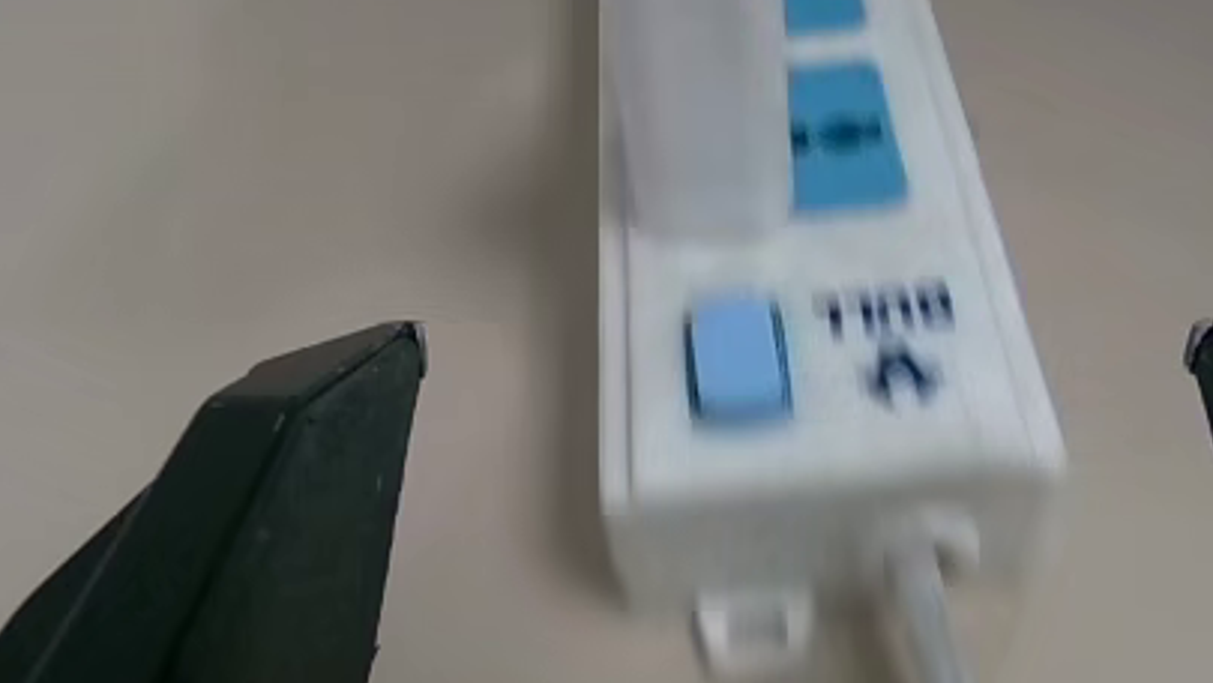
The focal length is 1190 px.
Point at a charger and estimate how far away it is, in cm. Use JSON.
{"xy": [693, 7], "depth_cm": 13.4}
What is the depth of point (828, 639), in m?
0.167
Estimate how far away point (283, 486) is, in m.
0.072
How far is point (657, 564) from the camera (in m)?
0.157
